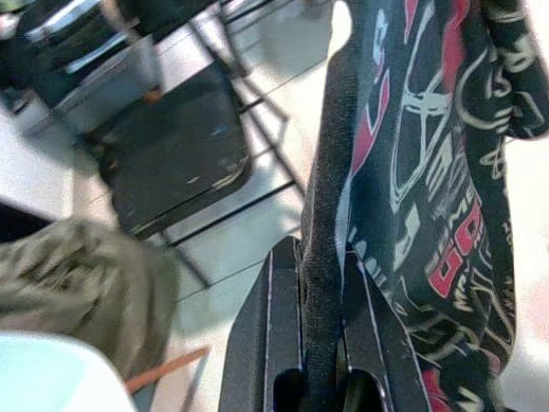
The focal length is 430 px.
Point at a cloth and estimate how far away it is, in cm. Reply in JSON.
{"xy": [76, 280], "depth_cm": 98.5}
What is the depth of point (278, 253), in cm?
9.0
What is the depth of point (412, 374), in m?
0.067
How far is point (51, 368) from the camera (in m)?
0.749
